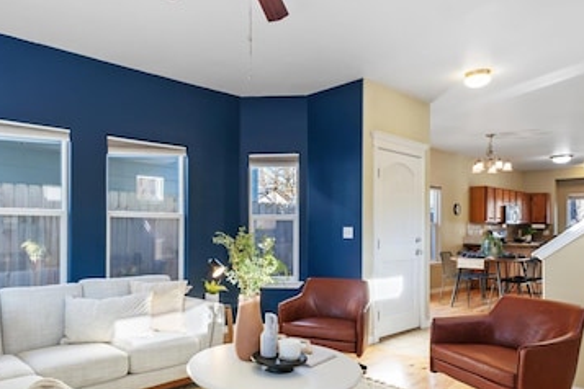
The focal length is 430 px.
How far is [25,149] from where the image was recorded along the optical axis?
11.8ft

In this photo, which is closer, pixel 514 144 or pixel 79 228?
pixel 79 228

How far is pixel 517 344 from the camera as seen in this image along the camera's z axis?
9.99ft

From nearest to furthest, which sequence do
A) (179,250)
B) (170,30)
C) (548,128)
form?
(170,30)
(179,250)
(548,128)

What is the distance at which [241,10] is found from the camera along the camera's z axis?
3289 mm

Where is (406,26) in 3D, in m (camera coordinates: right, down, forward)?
(0.85, -1.28, 3.69)

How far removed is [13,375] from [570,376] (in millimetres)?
3198

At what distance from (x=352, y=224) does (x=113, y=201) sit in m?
2.50

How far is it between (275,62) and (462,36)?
1589mm

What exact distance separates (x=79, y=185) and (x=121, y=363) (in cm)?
186

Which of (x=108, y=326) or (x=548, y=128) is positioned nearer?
(x=108, y=326)

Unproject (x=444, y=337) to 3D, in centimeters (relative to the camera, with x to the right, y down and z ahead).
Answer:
(104, 101, 307)

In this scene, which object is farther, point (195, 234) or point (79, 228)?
point (195, 234)

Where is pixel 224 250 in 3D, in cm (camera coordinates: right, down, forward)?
(-80, 67, 489)

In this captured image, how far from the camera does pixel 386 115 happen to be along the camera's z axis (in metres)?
5.09

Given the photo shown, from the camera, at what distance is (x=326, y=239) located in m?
4.96

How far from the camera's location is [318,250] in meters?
5.02

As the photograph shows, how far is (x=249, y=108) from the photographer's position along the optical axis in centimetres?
528

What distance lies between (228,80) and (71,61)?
1.57 metres

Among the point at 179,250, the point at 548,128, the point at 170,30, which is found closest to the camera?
the point at 170,30

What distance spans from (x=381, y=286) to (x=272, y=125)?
2.26 m

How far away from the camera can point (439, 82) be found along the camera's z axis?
499 centimetres

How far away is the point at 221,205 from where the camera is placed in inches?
195
